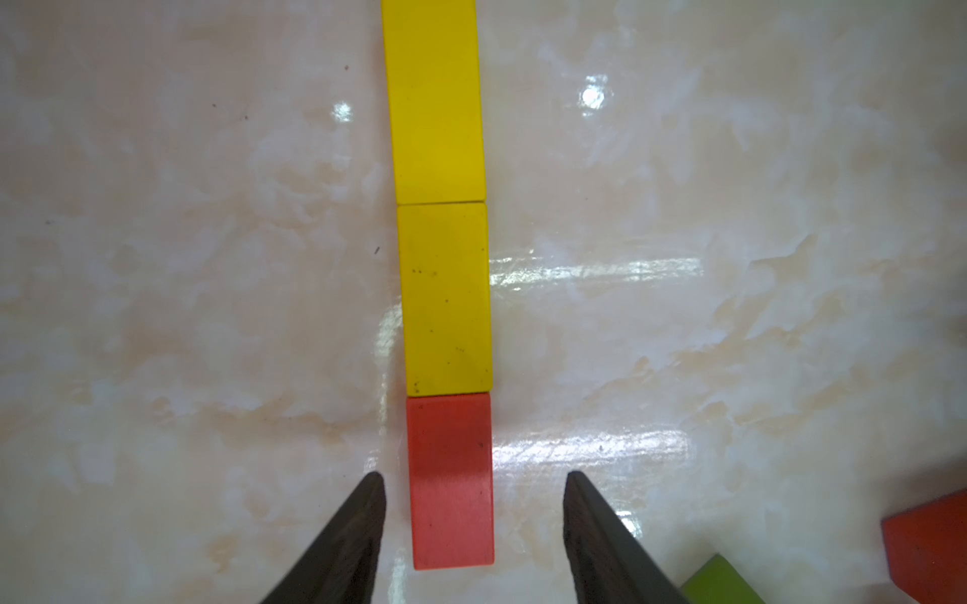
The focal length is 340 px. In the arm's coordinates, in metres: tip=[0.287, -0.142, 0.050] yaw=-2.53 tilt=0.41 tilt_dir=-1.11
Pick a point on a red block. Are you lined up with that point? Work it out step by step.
Red block: at (448, 422)
Going straight down, the gripper lands at: (474, 446)
Gap right in the image ≈ -0.009 m
Gap up in the image ≈ 0.009 m
Image right, in the arm's axes = (cos(yaw), sin(yaw)) = (cos(-2.53), sin(-2.53)) = (-0.819, -0.574)
Image up, in the arm's axes = (-sin(yaw), cos(yaw)) = (0.574, -0.819)
Move = gap right · image right + gap up · image up = -0.009 · (-0.819, -0.574) + 0.009 · (0.574, -0.819) = (0.013, -0.002) m
Target = tip + move = (0.287, -0.142) + (0.013, -0.002) = (0.300, -0.144) m
Length of the move = √(0.013² + (-0.002)²) = 0.013 m
Lined up (within 0.02 m)? 0.013 < 0.02, so yes
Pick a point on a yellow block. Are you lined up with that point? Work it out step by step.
Yellow block: at (444, 269)
Going straight down, the gripper lands at: (474, 446)
Gap right in the image ≈ -0.009 m
Gap up in the image ≈ 0.058 m
Image right, in the arm's axes = (cos(yaw), sin(yaw)) = (cos(-2.53), sin(-2.53)) = (-0.819, -0.574)
Image up, in the arm's axes = (-sin(yaw), cos(yaw)) = (0.574, -0.819)
Move = gap right · image right + gap up · image up = -0.009 · (-0.819, -0.574) + 0.058 · (0.574, -0.819) = (0.041, -0.042) m
Target = tip + move = (0.287, -0.142) + (0.041, -0.042) = (0.328, -0.184) m
Length of the move = √(0.041² + (-0.042)²) = 0.059 m
Lined up (within 0.02 m)? 0.059 ≥ 0.02, so no
